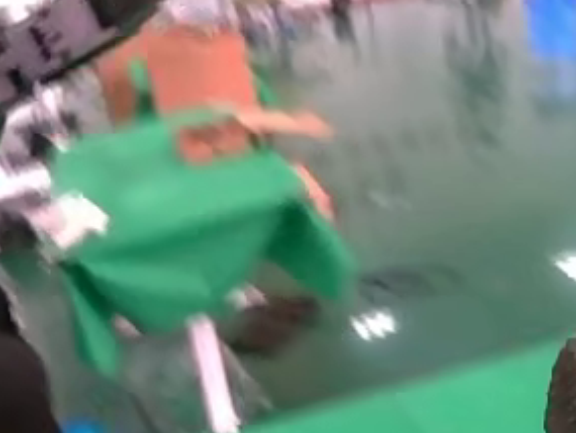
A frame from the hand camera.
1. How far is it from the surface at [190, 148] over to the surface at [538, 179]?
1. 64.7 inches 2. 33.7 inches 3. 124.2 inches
1
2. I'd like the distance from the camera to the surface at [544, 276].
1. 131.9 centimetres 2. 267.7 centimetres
2
